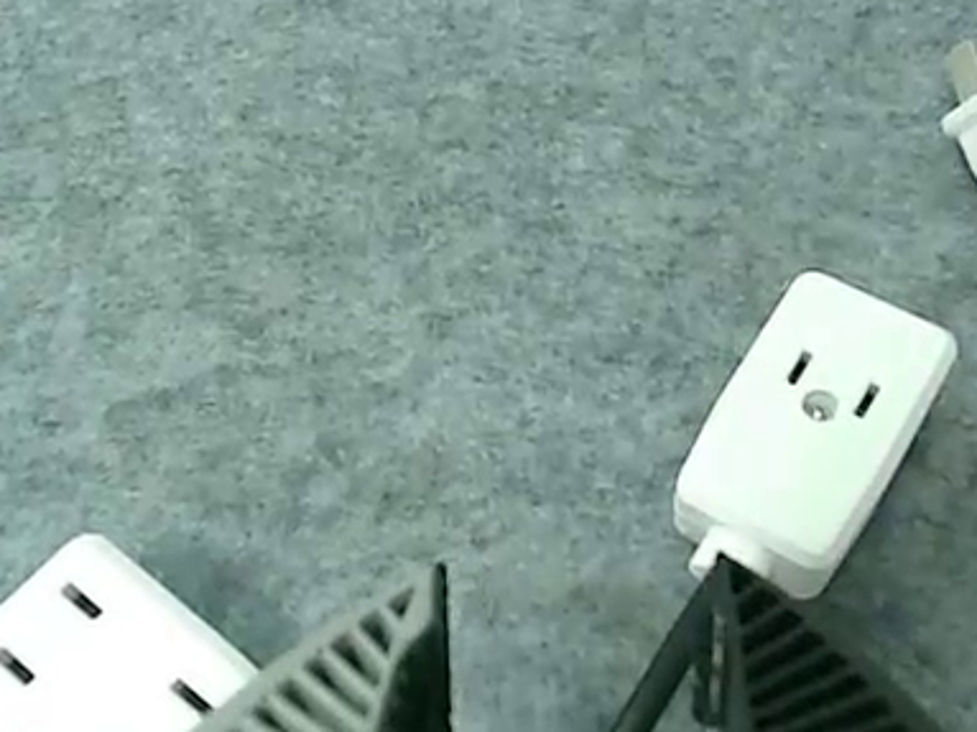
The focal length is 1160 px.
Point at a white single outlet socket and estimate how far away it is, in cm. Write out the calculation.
Location: (820, 427)
Edge pixels: (721, 395), (886, 486)
Size in pixels = sqrt((886 - 721)^2 + (486 - 395)^2) = 188 px
Actual size ≈ 2.5 cm
Depth = focal length * actual size / size in pixels = 1160 * 2.5 / 188 = 15.4 cm
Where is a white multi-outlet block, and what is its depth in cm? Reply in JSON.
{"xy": [88, 674], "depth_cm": 13.7}
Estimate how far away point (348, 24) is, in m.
0.198
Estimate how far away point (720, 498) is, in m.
0.154
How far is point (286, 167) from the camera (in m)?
0.188
